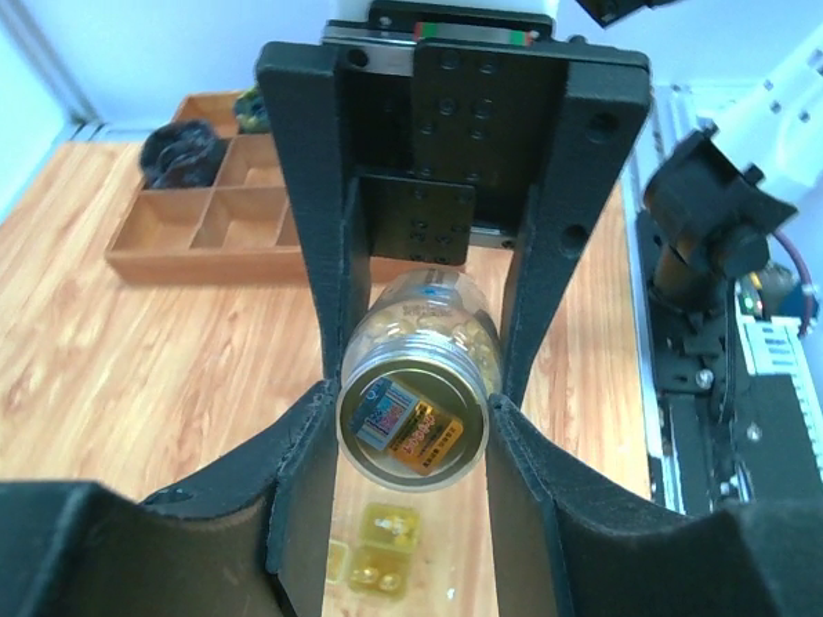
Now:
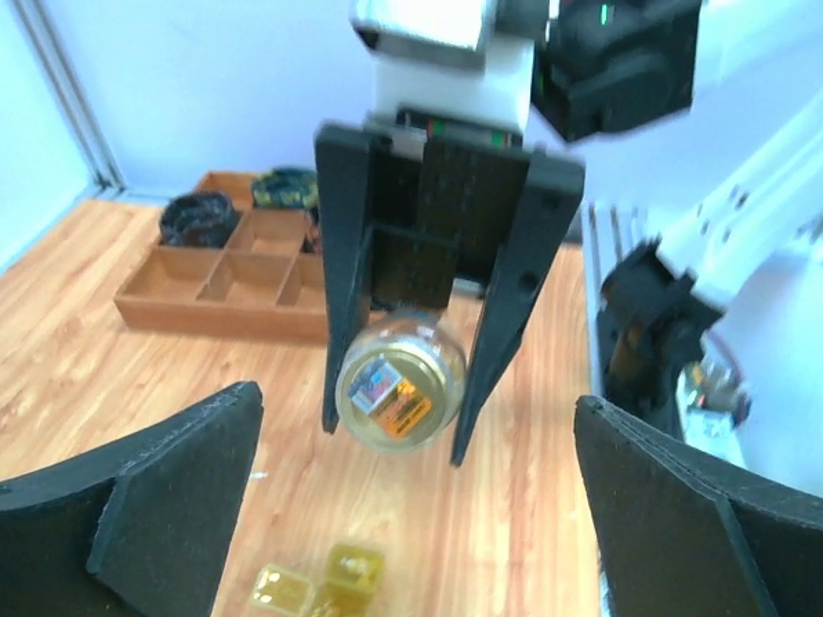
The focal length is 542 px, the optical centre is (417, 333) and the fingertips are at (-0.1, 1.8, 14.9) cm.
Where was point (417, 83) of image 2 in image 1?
out of view
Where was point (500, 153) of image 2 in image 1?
[523, 59]
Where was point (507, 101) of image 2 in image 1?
out of view
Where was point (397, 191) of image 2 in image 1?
[384, 121]
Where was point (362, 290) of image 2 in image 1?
[356, 258]
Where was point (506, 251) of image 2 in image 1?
[541, 195]
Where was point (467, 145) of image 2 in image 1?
[474, 51]
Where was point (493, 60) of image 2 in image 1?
out of view
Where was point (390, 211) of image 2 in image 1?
[378, 151]
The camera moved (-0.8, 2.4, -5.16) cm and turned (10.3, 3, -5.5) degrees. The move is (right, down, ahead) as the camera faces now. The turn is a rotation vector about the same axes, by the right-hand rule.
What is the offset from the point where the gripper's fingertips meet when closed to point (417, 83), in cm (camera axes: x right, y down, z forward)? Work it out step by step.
Match in image 1: out of view, so can't triangulate
Depth by eye ≈ 19.6 cm
Right of the camera = (x − centre x) × depth ÷ focal length = (417 − 417) × 19.6 ÷ 542 = 0.0 cm
Down from the camera = (y − centre y) × depth ÷ focal length = (83 − 333) × 19.6 ÷ 542 = -9.0 cm
From the fingertips = (right, down, depth) − fingertips = (0.0, -9.0, 19.6) − (-0.1, 1.8, 14.9) = (0.1, -10.8, 4.7) cm
Would closing now pinch that exact spot? no
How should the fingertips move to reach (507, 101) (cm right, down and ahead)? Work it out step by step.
Match in image 1: out of view, so can't triangulate
Depth by eye ≈ 19.5 cm
Right of the camera = (x − centre x) × depth ÷ focal length = (507 − 417) × 19.5 ÷ 542 = 3.2 cm
Down from the camera = (y − centre y) × depth ÷ focal length = (101 − 333) × 19.5 ÷ 542 = -8.3 cm
From the fingertips = (right, down, depth) − fingertips = (3.2, -8.3, 19.5) − (-0.1, 1.8, 14.9) = (3.3, -10.1, 4.6) cm
Would closing now pinch that exact spot? no
